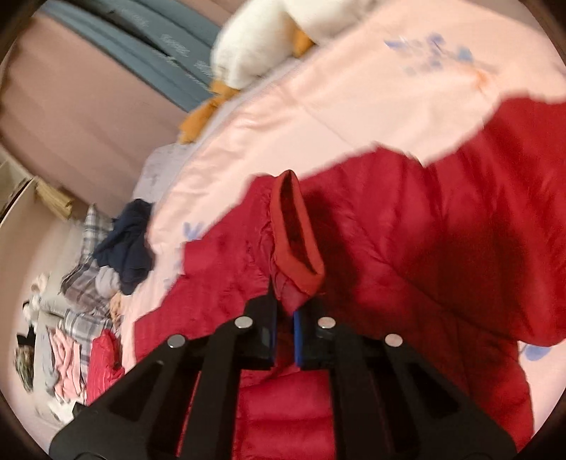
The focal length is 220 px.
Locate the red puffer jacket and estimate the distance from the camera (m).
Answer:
[407,248], 0.108 m

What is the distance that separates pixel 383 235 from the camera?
12.2cm

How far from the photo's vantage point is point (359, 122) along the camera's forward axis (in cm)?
22.7

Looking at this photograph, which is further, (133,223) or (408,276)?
(133,223)

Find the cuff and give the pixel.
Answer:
(295, 226)

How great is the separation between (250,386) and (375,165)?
0.634 ft

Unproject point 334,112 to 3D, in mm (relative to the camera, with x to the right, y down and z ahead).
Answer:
(71, -158, 271)

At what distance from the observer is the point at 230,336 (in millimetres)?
68

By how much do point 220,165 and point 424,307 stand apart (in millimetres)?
418

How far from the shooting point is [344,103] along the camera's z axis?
0.265 m

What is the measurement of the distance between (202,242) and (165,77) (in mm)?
1024

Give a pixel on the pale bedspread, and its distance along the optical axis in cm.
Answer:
(318, 117), 29.1 cm

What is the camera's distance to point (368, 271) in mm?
121

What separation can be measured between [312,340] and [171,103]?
1.223m

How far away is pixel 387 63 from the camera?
9.64 inches

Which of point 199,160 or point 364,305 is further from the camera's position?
point 199,160

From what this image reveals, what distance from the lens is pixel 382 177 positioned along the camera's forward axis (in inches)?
5.26

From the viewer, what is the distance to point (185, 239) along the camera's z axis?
1.435 feet

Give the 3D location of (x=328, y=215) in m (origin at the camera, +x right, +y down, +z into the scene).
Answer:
(0.034, -0.007, 0.159)
